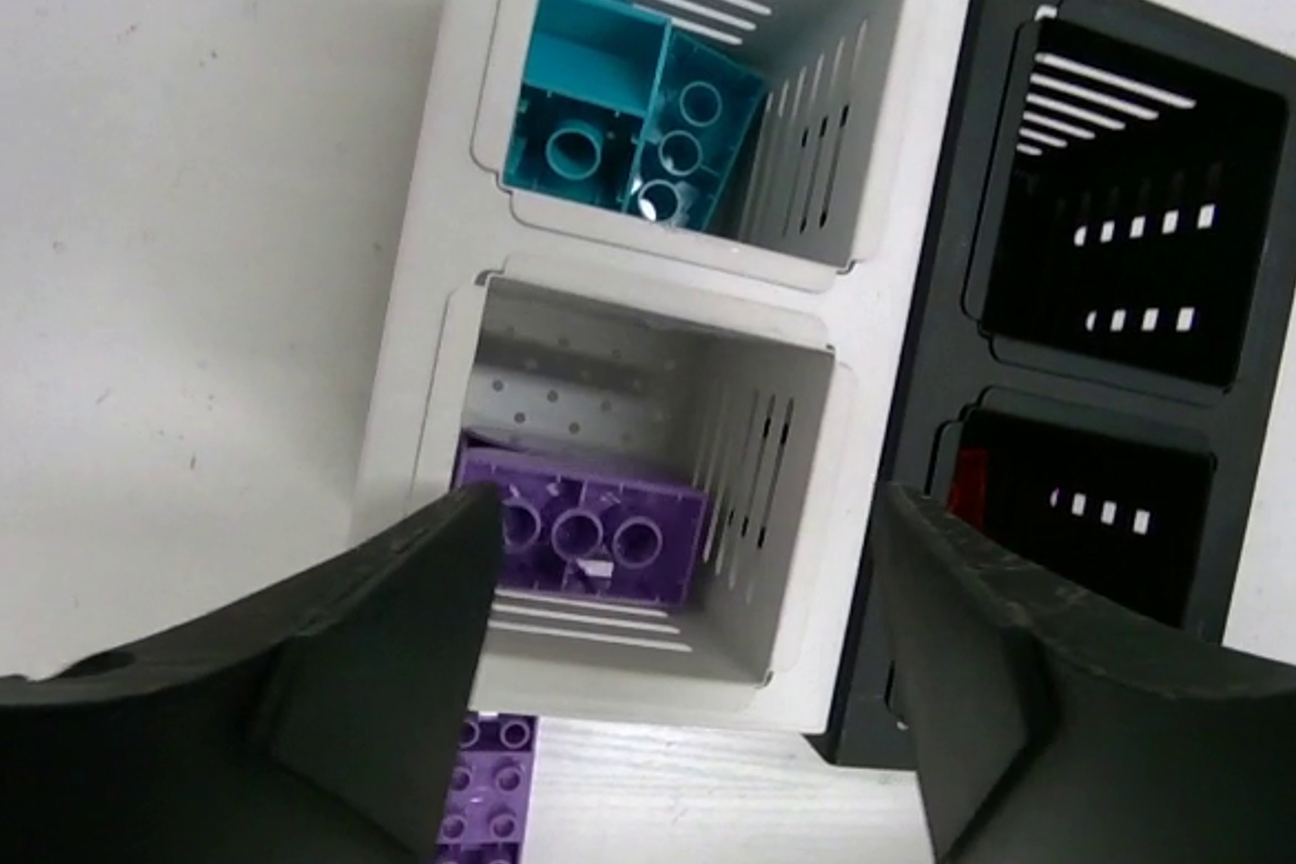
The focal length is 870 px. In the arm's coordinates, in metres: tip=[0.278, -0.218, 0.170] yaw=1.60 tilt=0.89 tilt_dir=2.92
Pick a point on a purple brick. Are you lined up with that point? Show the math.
Purple brick: at (599, 532)
Spot straight below the gripper: (603, 457)
Gap right in the image ≈ -0.003 m
Gap up in the image ≈ -0.018 m
Image right, in the arm's axes = (cos(yaw), sin(yaw)) = (cos(1.60), sin(1.60)) = (-0.029, 1.000)
Image up, in the arm's axes = (-sin(yaw), cos(yaw)) = (-1.000, -0.029)
Move = gap right * image right + gap up * image up = -0.003 * (-0.029, 1.000) + (-0.018) * (-1.000, -0.029) = (0.018, -0.002) m
Goal = tip + move = (0.278, -0.218) + (0.018, -0.002) = (0.296, -0.220) m
Distance to move = sqrt(0.018^2 + (-0.002)^2) = 0.018 m
Lined up (within 0.02 m)? 0.018 < 0.02, so yes
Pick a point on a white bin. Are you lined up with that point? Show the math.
White bin: at (780, 322)
Spot straight below the gripper: (603, 457)
Gap right in the image ≈ 0.029 m
Gap up in the image ≈ 0.033 m
Image right, in the arm's axes = (cos(yaw), sin(yaw)) = (cos(1.60), sin(1.60)) = (-0.029, 1.000)
Image up, in the arm's axes = (-sin(yaw), cos(yaw)) = (-1.000, -0.029)
Move = gap right * image right + gap up * image up = 0.029 * (-0.029, 1.000) + 0.033 * (-1.000, -0.029) = (-0.034, 0.028) m
Goal = tip + move = (0.278, -0.218) + (-0.034, 0.028) = (0.244, -0.190) m
Distance to move = sqrt((-0.034)^2 + 0.028^2) = 0.044 m
Lined up (within 0.02 m)? 0.044 >= 0.02, so no
